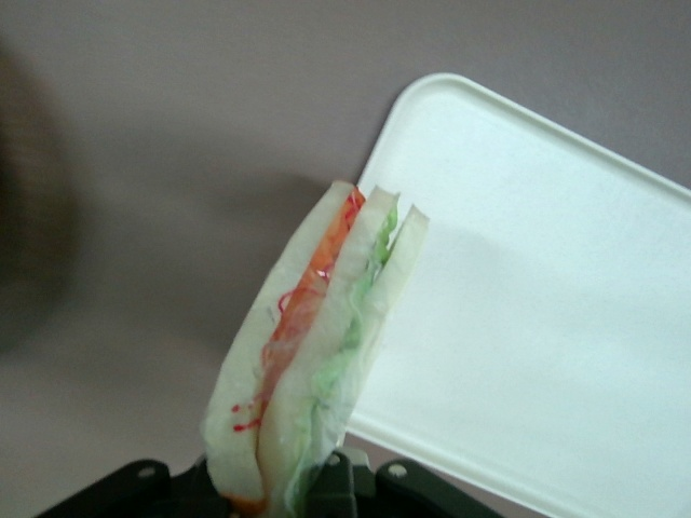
Give a pixel on the tray, and its distance along the optical axis in mm. Write "missing" for anything that's not in the picture.

(540, 303), 313 mm

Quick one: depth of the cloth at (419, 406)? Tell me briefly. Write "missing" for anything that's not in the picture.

missing

Taking depth into account, what's the distance between point (112, 210) and point (239, 371)? Answer in a sentence.

Measured in 3D, the distance from point (112, 210) to point (239, 371) is 259 mm.

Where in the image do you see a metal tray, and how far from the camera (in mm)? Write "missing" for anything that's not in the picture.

missing

Point to the wedge sandwich, then give the depth in mm. Write "missing" for anything that's not in the picture.

(314, 357), 110 mm

